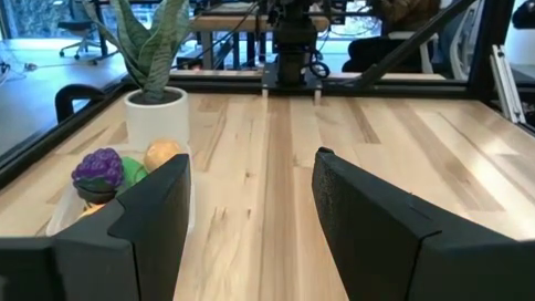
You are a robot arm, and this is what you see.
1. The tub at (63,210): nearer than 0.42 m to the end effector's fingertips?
yes
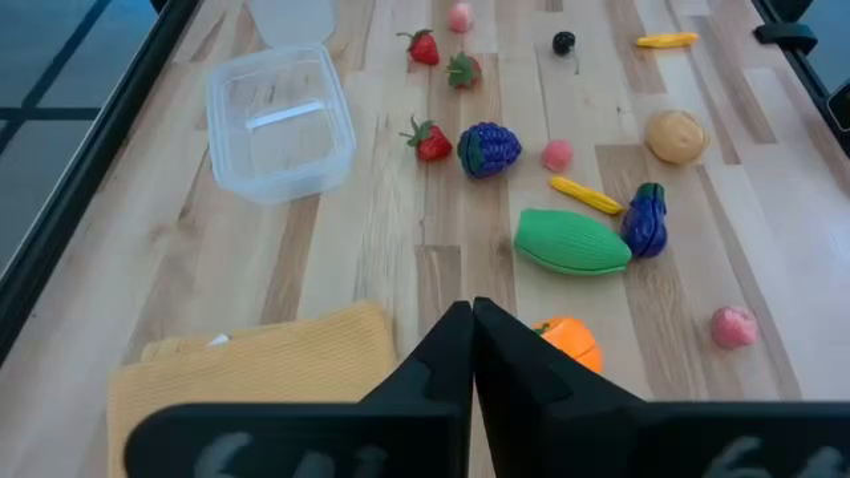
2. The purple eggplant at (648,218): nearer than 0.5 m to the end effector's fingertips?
yes
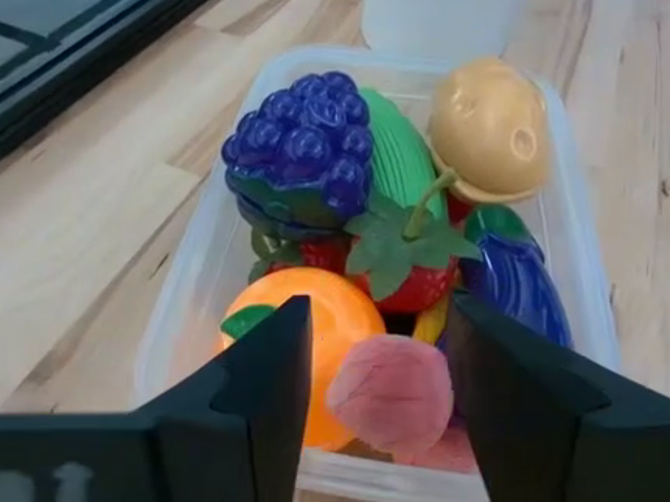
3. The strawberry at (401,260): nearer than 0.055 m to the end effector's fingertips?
yes
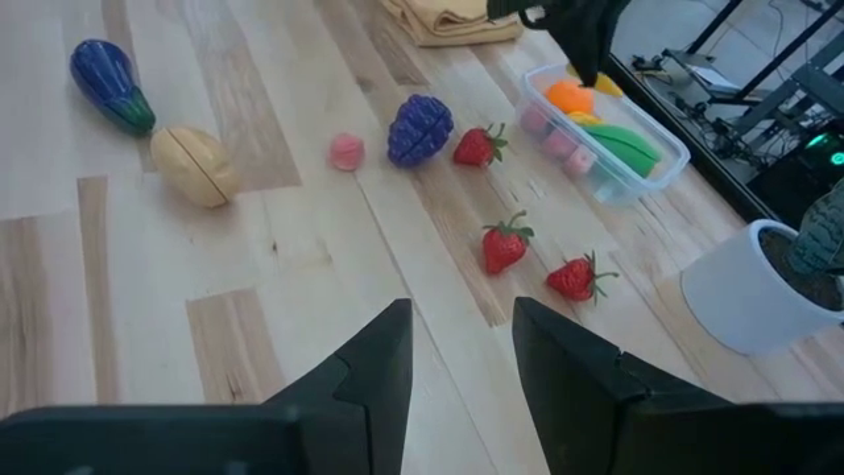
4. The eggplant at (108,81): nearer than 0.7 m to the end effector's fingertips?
yes
